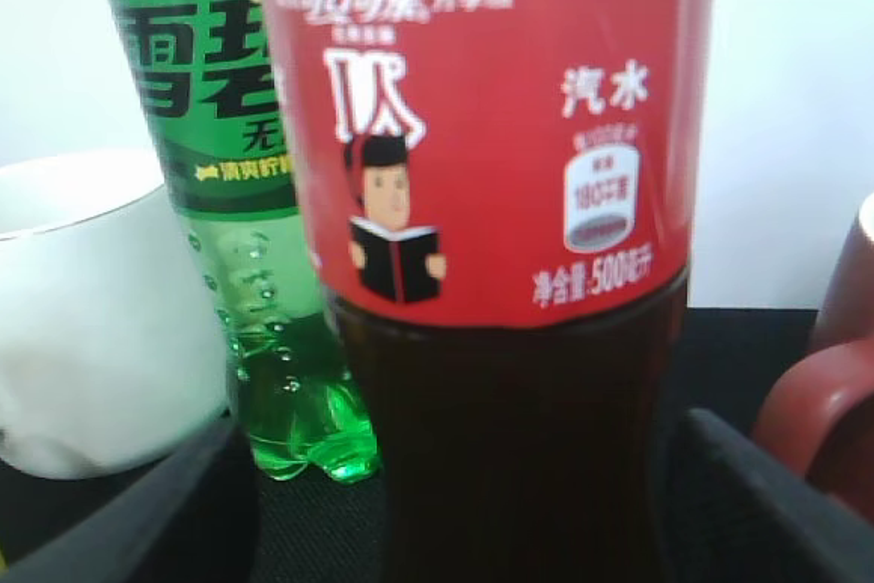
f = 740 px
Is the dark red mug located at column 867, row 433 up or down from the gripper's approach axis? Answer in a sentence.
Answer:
You'd move down.
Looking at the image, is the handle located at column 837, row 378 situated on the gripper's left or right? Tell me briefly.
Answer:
Right, no doubt.
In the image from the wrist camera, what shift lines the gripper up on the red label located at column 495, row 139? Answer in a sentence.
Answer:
Shift it 0.4 cm right and 5.7 cm up.
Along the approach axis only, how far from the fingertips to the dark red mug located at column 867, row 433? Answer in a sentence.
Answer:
I'd say 4.4 cm.
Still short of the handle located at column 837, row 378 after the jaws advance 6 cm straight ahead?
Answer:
No.
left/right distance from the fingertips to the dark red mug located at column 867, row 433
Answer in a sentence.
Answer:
It comes to 9.4 cm right.
